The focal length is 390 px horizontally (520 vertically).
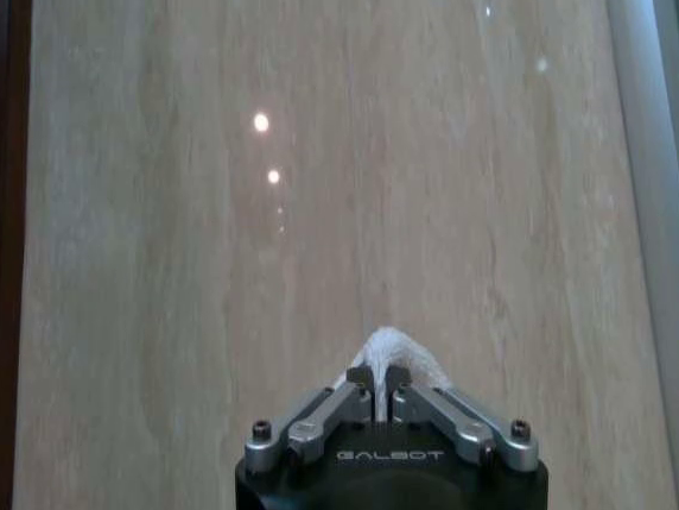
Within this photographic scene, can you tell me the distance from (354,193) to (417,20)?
5.30 inches

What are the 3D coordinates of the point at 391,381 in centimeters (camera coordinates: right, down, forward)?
(2.7, 4.9, 20.0)

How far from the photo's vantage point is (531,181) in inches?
13.04

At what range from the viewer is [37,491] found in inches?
10.95

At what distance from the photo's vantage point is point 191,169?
1.023 ft

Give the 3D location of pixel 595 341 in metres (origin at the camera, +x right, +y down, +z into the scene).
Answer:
(0.217, 0.055, 0.315)

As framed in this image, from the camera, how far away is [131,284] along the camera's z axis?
29.8 cm

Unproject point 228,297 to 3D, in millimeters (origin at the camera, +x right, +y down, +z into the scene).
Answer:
(-86, 25, 302)

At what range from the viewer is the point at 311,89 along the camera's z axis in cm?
32.7

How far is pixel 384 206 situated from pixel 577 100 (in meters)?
0.199

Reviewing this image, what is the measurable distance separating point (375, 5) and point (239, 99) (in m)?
0.137

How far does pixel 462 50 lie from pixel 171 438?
0.340 metres

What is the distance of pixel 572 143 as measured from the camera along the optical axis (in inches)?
13.25

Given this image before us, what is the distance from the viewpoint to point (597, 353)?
1.028 feet

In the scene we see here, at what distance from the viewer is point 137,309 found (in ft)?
0.974

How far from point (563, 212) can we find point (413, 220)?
135mm

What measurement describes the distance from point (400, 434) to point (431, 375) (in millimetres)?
70

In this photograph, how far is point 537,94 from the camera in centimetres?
34.1
